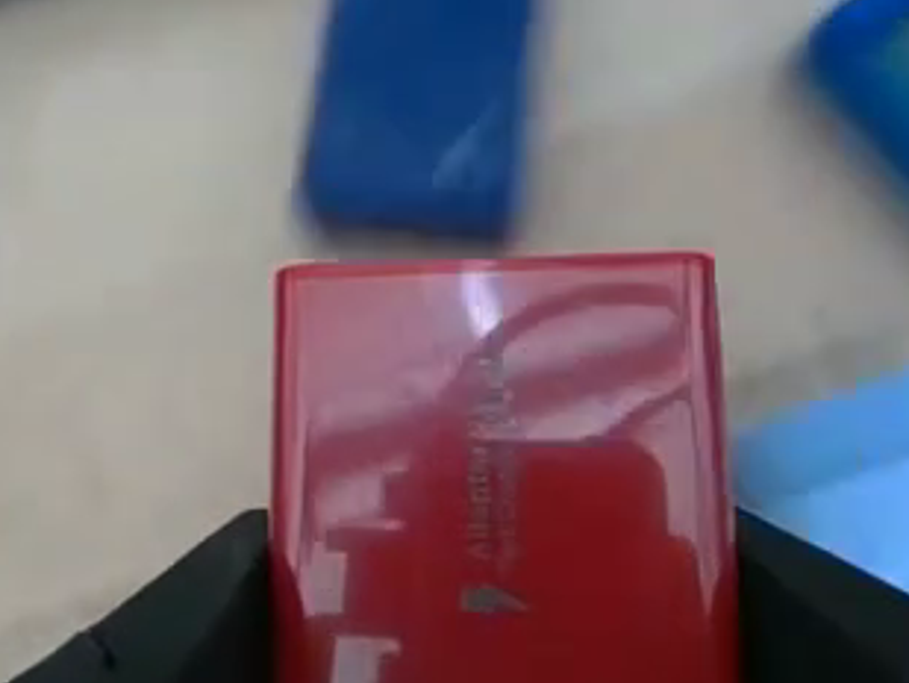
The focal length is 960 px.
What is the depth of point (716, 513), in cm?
8.8
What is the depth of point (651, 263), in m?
0.093
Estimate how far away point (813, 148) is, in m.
0.169
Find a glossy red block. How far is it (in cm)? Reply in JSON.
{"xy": [507, 543], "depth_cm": 8.9}
